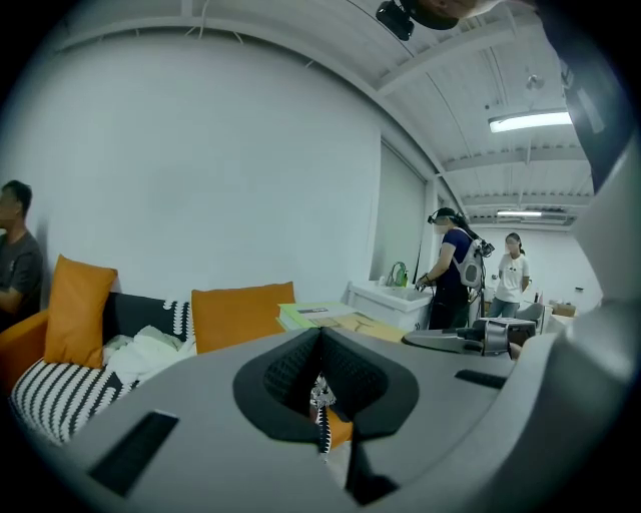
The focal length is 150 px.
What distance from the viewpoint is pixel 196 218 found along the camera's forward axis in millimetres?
678

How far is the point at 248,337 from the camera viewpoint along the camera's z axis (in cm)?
62.1

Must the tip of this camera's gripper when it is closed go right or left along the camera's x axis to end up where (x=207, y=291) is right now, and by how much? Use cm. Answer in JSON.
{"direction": "left", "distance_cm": 58.9}

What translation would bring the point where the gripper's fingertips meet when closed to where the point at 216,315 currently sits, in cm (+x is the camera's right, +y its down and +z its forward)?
(-50.6, 24.6, 50.9)

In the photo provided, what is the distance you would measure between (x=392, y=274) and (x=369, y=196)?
0.816 m

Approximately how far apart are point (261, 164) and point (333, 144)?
0.632 m

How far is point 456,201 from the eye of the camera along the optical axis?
3047 mm

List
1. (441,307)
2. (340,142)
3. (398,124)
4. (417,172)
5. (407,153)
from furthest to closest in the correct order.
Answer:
(417,172) > (407,153) > (398,124) > (340,142) > (441,307)

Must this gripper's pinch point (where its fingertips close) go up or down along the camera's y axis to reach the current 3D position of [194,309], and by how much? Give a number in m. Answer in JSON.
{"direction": "down", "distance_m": 0.220}

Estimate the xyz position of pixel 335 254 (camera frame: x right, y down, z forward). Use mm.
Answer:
(115, 14, 1168)

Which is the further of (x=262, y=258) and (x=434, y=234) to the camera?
(x=434, y=234)

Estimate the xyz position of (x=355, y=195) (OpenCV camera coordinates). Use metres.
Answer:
(0.299, -0.493, 1.239)

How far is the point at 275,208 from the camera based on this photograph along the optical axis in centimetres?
90.7

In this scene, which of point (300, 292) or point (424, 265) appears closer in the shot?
point (300, 292)

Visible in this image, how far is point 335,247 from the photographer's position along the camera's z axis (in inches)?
45.82

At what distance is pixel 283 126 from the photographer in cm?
87.3

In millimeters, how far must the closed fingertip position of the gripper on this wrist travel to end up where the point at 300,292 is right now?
961

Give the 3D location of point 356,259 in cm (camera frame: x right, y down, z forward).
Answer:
(31.0, 5.0, 129.0)

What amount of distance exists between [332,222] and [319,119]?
0.881 m

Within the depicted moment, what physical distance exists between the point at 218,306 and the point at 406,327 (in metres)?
1.166

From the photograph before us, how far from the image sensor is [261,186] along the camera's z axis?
85.0 centimetres

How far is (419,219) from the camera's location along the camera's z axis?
2308 millimetres

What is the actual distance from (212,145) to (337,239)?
1054 millimetres

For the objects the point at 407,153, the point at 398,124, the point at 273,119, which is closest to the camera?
the point at 273,119

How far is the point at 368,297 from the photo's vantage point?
1.081 m

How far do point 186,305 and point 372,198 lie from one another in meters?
1.624

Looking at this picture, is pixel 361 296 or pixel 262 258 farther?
pixel 361 296
